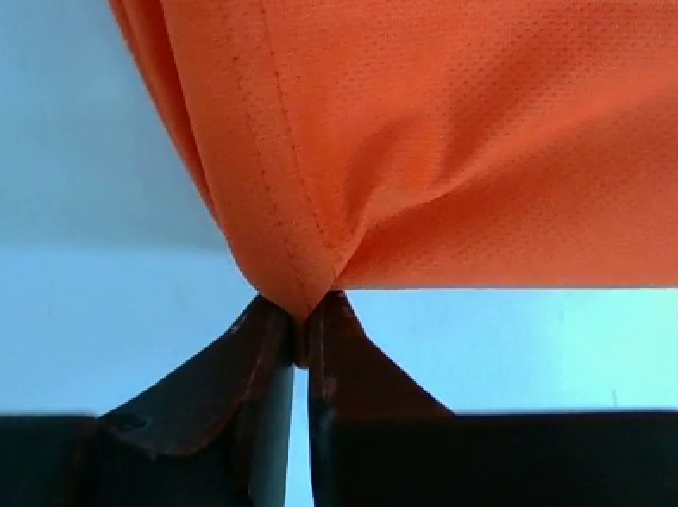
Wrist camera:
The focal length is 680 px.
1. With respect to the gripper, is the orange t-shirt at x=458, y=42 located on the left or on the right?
Right.
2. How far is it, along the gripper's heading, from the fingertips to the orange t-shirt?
~2.6 centimetres.
